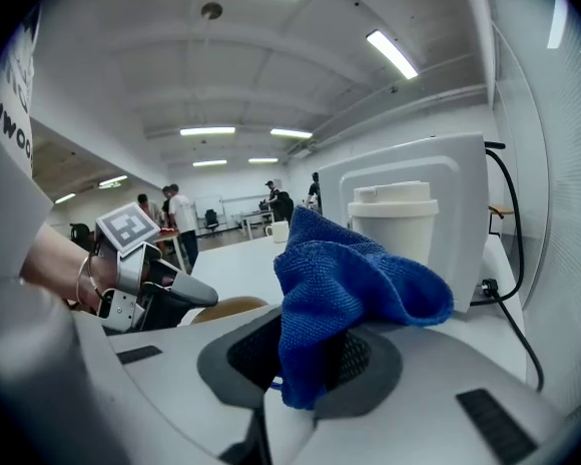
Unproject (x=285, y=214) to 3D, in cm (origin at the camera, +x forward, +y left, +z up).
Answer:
(277.3, 8.4, 32.1)

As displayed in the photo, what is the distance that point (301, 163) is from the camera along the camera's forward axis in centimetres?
528.9

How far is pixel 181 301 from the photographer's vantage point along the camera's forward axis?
16.9 centimetres

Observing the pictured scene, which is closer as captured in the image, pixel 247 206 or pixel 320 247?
pixel 320 247

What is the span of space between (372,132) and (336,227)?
4.33m

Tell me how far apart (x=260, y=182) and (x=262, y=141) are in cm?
143.8

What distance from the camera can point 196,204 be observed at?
505.0cm

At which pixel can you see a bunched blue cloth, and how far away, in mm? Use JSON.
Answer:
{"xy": [349, 272], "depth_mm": 74}

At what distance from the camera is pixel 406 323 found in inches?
2.39

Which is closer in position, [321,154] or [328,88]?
[328,88]

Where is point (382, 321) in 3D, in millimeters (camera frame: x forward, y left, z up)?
(67, -49, -49)

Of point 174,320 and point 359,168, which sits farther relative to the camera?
point 359,168

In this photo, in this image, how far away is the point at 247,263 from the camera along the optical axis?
50.9 centimetres

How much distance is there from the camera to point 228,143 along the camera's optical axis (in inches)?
168.97

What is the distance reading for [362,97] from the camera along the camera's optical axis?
8.819 feet

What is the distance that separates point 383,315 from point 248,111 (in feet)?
14.18

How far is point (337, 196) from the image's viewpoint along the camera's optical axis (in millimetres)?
282

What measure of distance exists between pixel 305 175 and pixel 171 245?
4.59 meters
